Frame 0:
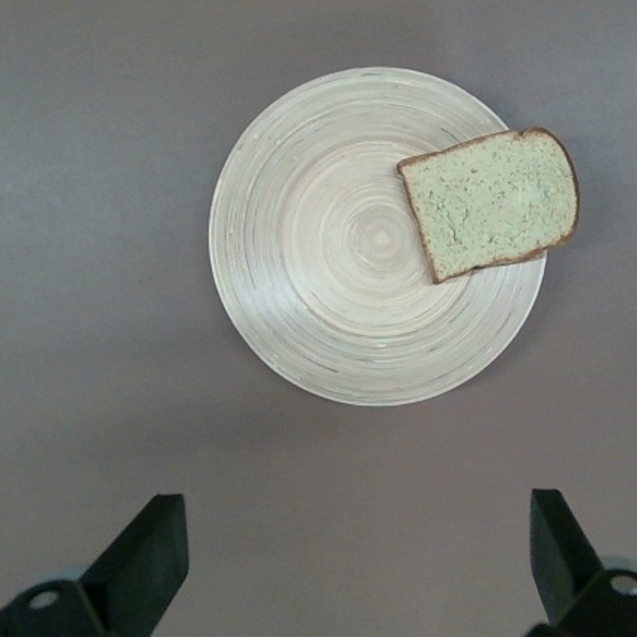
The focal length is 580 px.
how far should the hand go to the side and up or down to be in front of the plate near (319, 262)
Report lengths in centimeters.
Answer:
left: 6.5cm and up: 4.8cm
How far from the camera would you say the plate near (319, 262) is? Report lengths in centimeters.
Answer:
55.1cm
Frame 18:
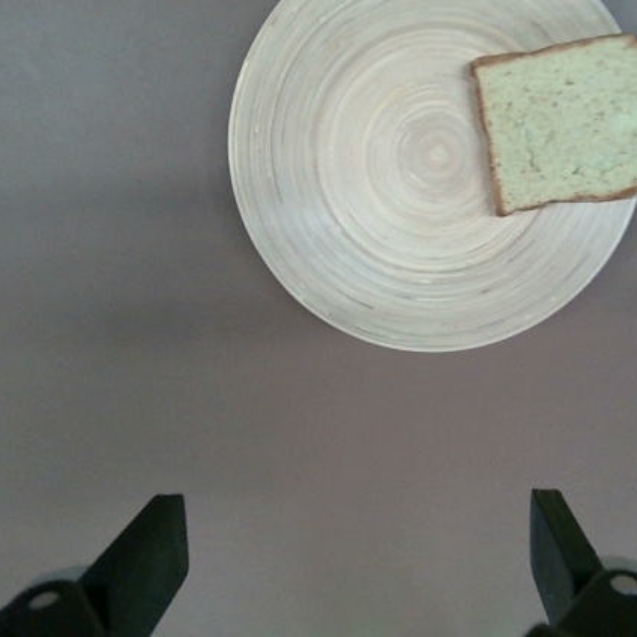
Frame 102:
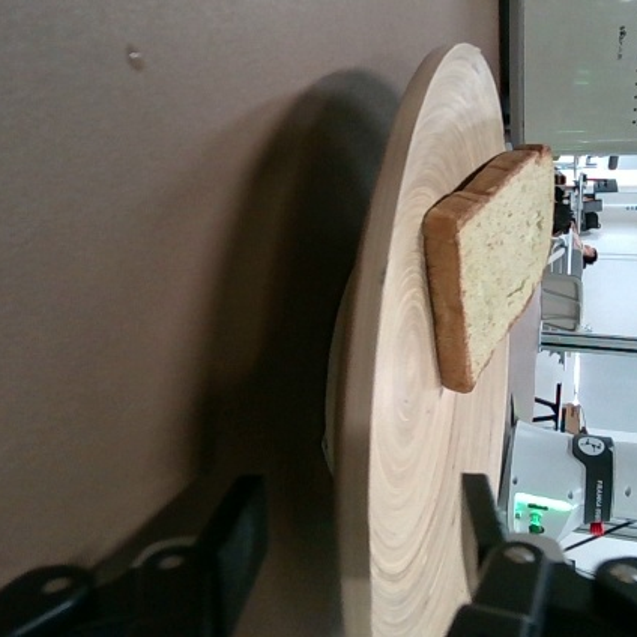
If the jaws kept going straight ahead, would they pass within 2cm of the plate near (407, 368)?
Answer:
no
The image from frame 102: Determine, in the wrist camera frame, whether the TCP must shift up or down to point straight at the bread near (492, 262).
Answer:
up
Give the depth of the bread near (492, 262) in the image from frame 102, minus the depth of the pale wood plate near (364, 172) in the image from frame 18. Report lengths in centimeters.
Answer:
-22.3cm
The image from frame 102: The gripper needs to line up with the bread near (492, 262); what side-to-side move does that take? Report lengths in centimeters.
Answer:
right: 4.7cm
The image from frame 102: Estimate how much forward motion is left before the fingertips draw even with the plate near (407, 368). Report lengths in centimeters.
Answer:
3.2cm
